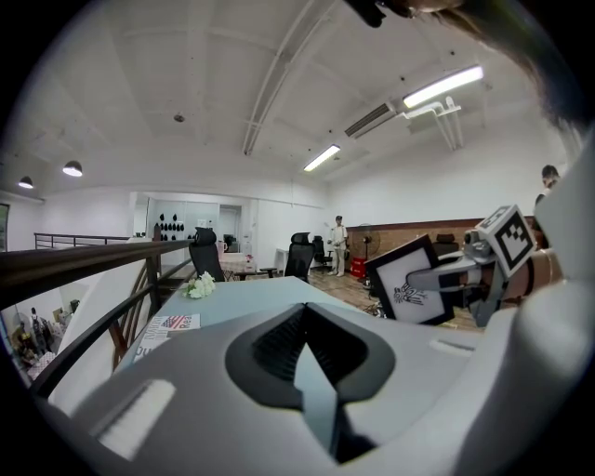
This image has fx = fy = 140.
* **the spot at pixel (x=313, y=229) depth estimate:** 15.2 ft
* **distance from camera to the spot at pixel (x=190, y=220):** 14.0 ft
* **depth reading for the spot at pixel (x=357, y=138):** 6.8 ft
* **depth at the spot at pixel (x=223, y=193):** 10.8 ft
